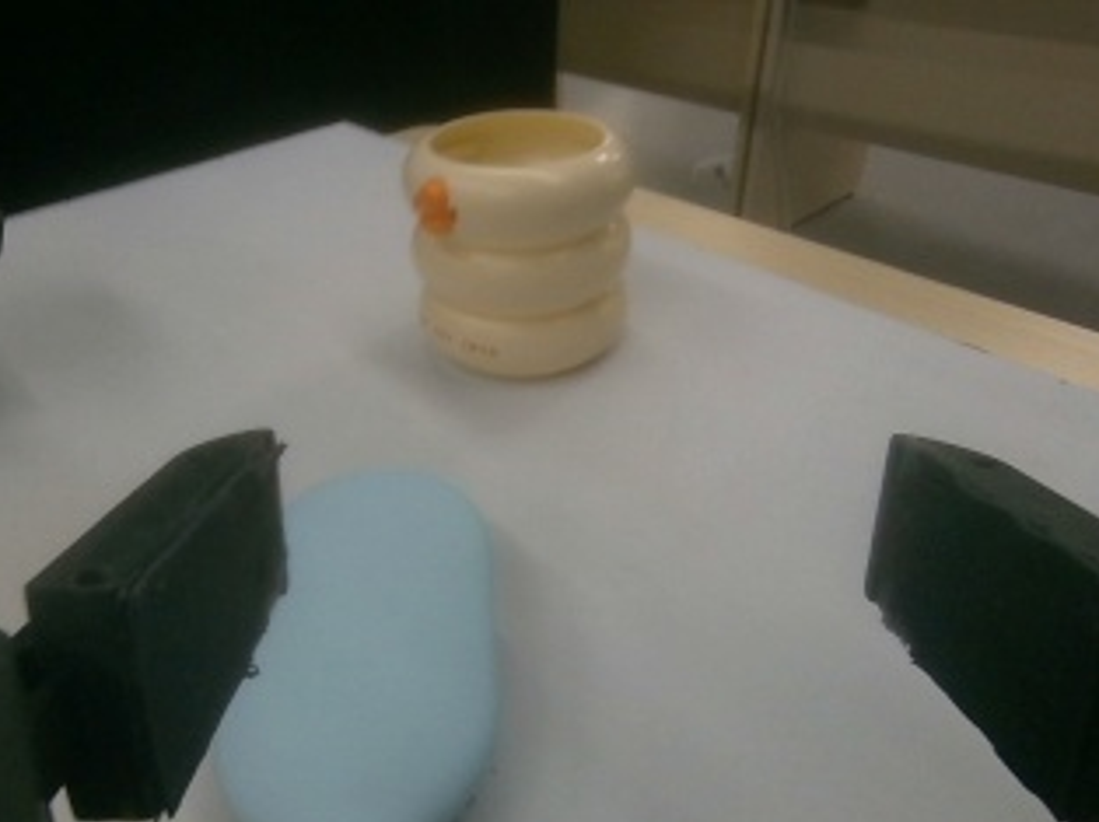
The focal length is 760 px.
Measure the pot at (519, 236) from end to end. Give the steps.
Actual size ≈ 12.9 cm
Edge pixels: (518, 110), (518, 376)
Size in the image = 376 - 110 = 266 px
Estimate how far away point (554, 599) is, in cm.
25.6
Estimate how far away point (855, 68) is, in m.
1.495
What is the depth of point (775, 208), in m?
1.777
